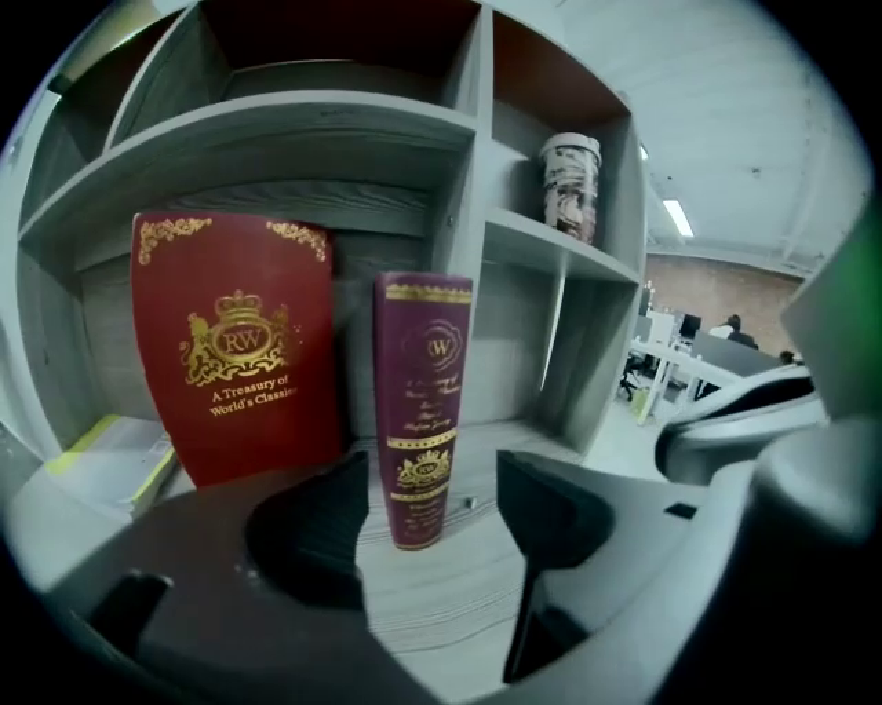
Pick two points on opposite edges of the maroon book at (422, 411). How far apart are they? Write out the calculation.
True size ≈ 4.5 cm
Edges: (376, 411), (459, 411)
Apparent size = 459 - 376 = 83 px
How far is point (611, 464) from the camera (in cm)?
26.1
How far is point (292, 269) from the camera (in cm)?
14.8
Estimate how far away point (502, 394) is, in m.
0.348
